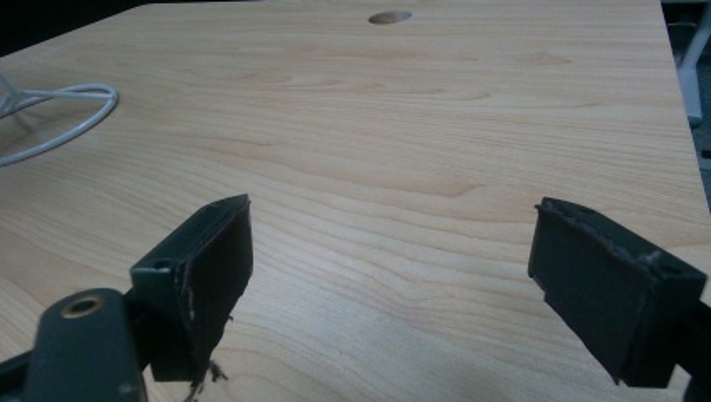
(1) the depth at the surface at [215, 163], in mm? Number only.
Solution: 234
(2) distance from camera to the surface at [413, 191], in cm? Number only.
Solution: 18.7
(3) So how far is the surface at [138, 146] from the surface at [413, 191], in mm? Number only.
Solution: 208
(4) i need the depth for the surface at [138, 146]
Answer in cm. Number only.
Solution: 26.6
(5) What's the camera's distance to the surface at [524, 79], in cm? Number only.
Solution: 25.9
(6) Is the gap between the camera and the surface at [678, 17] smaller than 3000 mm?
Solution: yes
